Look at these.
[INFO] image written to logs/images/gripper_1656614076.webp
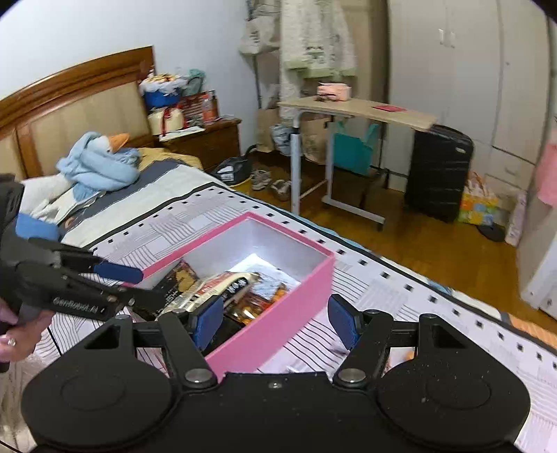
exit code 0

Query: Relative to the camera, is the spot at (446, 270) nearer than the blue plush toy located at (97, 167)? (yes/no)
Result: no
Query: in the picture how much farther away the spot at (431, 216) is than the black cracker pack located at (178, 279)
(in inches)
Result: 38.0 inches
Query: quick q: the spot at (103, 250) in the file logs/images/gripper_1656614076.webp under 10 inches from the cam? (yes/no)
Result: no
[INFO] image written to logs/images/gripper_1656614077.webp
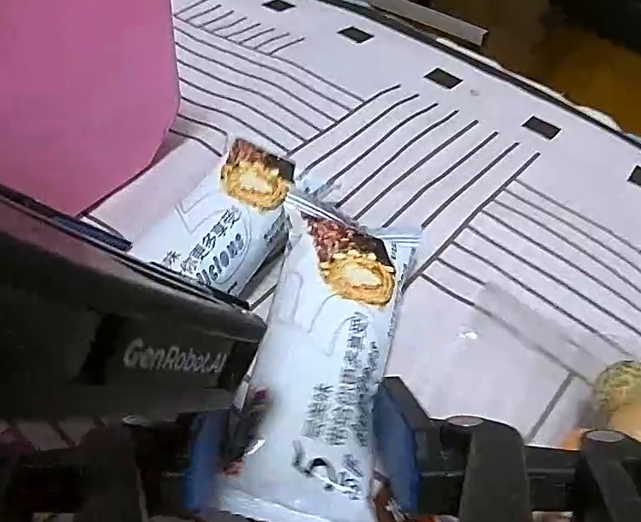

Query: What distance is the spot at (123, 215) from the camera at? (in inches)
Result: 8.9 inches
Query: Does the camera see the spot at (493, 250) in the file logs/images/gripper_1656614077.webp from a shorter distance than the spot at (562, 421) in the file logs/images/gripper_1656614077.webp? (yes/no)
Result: no
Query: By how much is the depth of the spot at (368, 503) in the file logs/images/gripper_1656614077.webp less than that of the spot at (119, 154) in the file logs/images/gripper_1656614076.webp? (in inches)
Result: 30.5 inches
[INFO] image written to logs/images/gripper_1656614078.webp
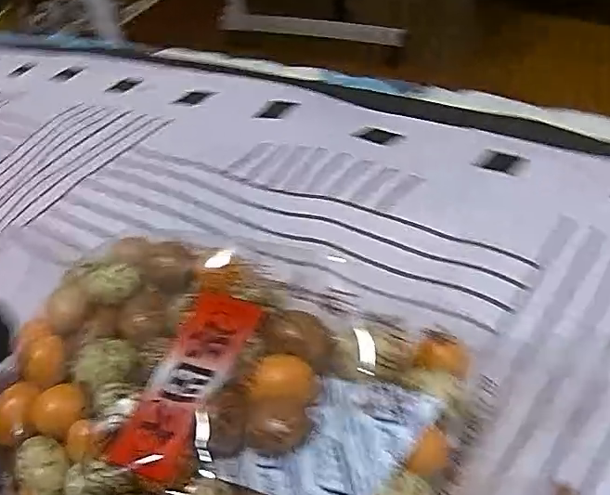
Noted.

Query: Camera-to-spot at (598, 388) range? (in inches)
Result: 6.8 inches
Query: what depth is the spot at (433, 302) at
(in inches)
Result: 8.1 inches
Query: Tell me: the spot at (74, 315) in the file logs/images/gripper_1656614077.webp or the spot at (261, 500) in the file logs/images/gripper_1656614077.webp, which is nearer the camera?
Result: the spot at (74, 315) in the file logs/images/gripper_1656614077.webp
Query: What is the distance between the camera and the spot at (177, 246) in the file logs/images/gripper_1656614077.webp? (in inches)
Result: 6.7 inches
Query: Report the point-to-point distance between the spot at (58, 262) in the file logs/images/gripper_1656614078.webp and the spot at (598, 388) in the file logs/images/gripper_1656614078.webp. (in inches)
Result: 7.7 inches
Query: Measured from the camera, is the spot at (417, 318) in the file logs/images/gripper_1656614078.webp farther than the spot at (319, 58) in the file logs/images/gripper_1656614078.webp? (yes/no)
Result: no
